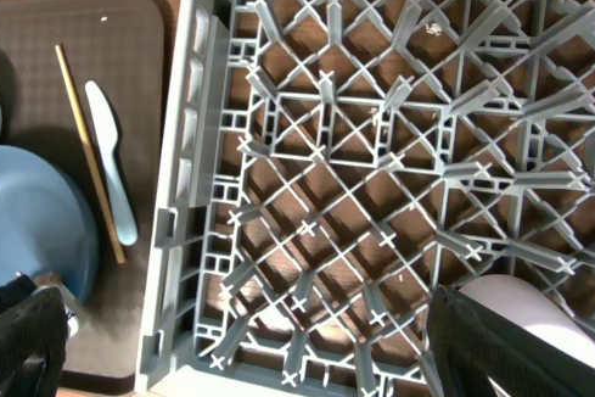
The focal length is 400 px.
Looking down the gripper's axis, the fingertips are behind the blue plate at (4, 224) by 0.295 m.
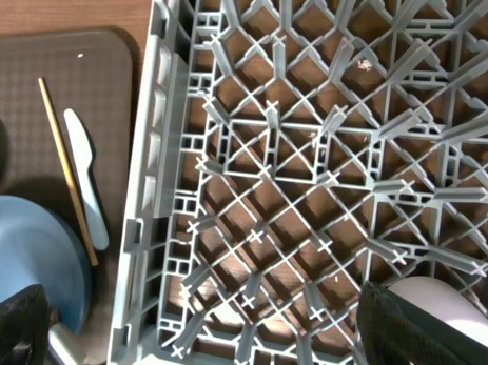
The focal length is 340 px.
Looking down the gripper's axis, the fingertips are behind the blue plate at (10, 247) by 0.279 m.
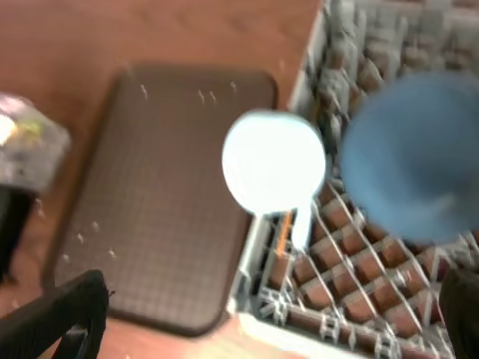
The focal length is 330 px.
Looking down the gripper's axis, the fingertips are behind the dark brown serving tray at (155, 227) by 0.335 m.
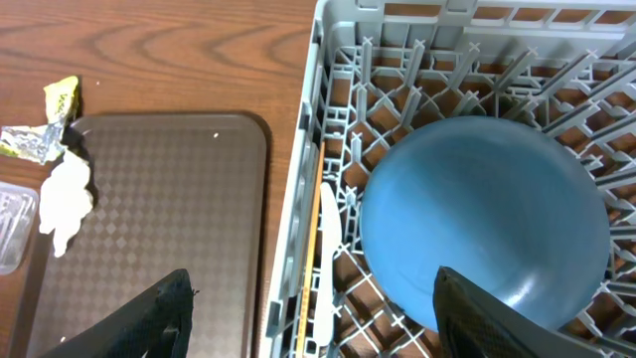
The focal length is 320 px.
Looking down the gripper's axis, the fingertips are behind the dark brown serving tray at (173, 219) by 0.275 m.
